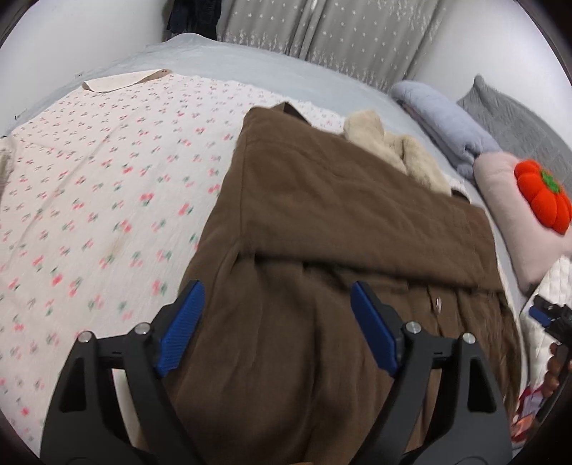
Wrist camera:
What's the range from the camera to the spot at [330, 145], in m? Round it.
0.26
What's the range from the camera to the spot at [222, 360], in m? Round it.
0.11
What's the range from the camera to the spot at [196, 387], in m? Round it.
0.10
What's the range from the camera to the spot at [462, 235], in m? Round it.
0.25
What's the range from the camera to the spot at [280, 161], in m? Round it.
0.23
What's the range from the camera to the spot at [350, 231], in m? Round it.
0.20
